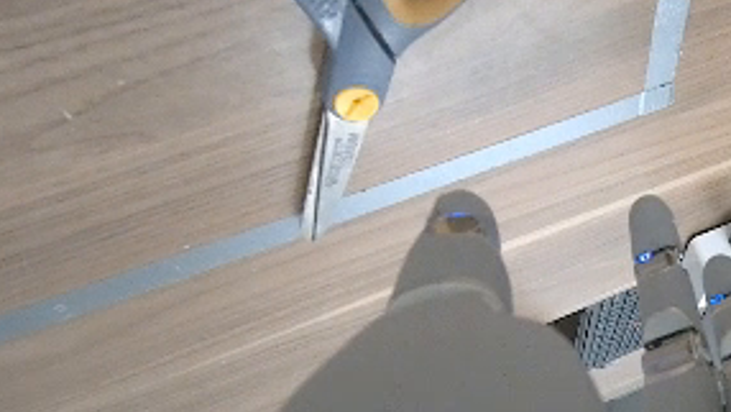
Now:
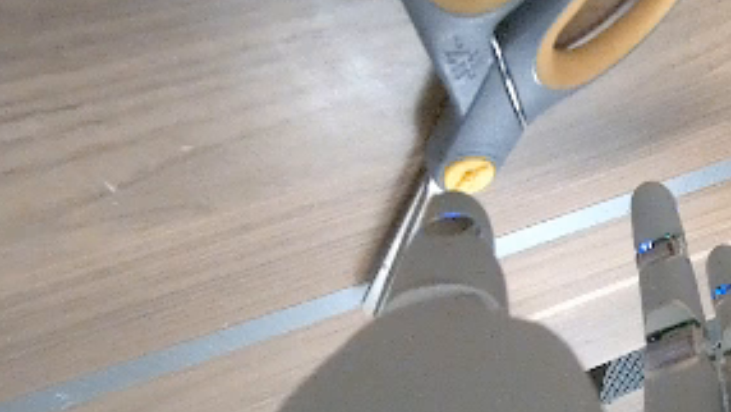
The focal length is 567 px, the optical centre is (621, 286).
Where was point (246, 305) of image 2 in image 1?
[202, 229]
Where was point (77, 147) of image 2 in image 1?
[36, 80]
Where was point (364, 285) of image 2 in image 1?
[301, 214]
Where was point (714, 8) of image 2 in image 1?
out of view
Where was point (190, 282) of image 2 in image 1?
[149, 204]
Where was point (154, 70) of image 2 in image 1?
[84, 16]
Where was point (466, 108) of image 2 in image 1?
[337, 43]
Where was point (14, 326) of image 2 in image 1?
[12, 237]
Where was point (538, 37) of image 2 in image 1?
out of view
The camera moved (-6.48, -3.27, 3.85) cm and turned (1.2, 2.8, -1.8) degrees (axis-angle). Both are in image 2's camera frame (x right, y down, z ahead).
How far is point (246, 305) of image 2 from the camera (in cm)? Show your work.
Same point in image 1: (202, 229)
Lens distortion: small
Without the rotation = (202, 229) rotated by (-1.2, -2.8, 1.8) degrees = (160, 225)
Shift in x = 160 - 246 = -86 px
Pixels from centre = 160 - 621 = -461 px
Depth = (focal length * move right - pixels from centre * move ahead) / shift = (567 * (-6.48) - (-461) * 3.85) / (-86) = (-3674.16 - (-1774.85)) / (-86) = -1899.31 / (-86) = 22.1 cm
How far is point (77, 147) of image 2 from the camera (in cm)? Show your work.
Same point in image 1: (36, 80)
Lens distortion: small, but non-square pixels can throw off triangulation
Depth ~ 13.6 cm
